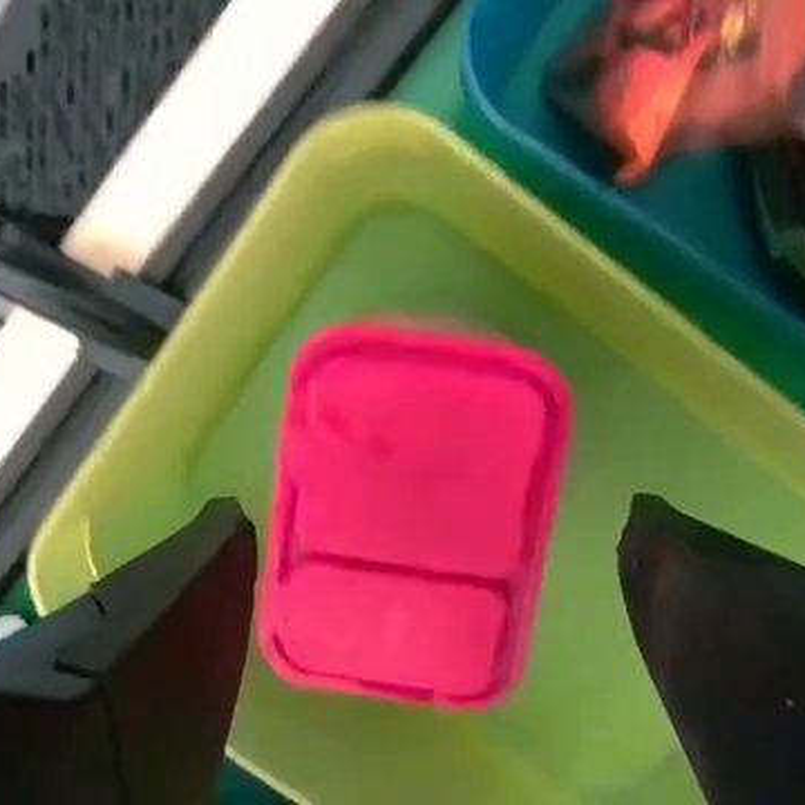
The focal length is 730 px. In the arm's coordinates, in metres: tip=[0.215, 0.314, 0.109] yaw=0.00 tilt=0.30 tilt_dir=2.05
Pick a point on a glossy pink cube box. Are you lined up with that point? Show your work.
Glossy pink cube box: at (414, 508)
Where the gripper would land: (439, 521)
Offset right in the image ≈ -0.004 m
Offset up in the image ≈ 0.002 m
Image right, in the arm's axes = (cos(yaw), sin(yaw)) = (cos(0.00), sin(0.00)) = (1.000, 0.000)
Image up, in the arm's axes = (-sin(yaw), cos(yaw)) = (0.000, 1.000)
Move = offset right × image right + offset up × image up = -0.004 × (1.000, 0.000) + 0.002 × (0.000, 1.000) = (-0.004, 0.002) m
Goal = tip + move = (0.215, 0.314) + (-0.004, 0.002) = (0.211, 0.316) m
Distance to move = √((-0.004)² + 0.002²) = 0.004 m
Lined up (within 0.02 m)? 0.004 < 0.02, so yes
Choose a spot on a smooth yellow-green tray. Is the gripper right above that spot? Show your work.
Smooth yellow-green tray: at (721, 448)
Where the gripper would land: (439, 521)
Offset right in the image ≈ 0.073 m
Offset up in the image ≈ 0.000 m
Image right, in the arm's axes = (cos(yaw), sin(yaw)) = (cos(0.00), sin(0.00)) = (1.000, 0.000)
Image up, in the arm's axes = (-sin(yaw), cos(yaw)) = (0.000, 1.000)
Move = offset right × image right + offset up × image up = 0.073 × (1.000, 0.000) + 0.000 × (0.000, 1.000) = (0.073, 0.000) m
Goal = tip + move = (0.215, 0.314) + (0.073, 0.000) = (0.288, 0.314) m
Distance to move = √(0.073² + 0.000²) = 0.073 m
Lined up (within 0.02 m)? 0.073 ≥ 0.02, so no
